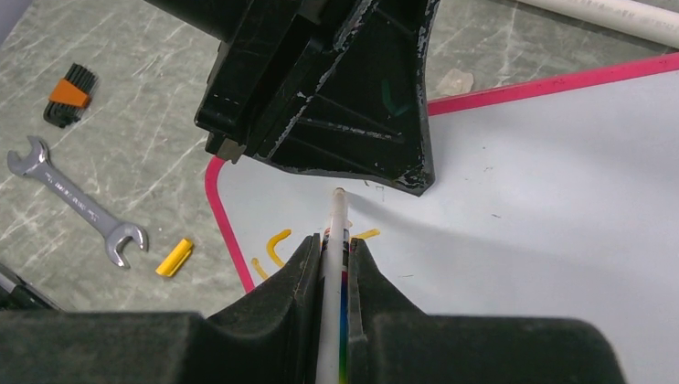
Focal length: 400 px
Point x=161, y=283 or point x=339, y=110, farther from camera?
Point x=161, y=283.

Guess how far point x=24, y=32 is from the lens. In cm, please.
52.8 centimeters.

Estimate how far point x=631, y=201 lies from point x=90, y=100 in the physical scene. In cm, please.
53.2 centimeters.

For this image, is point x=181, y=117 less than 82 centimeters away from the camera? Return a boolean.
True

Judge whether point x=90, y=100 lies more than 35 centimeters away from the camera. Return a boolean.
True

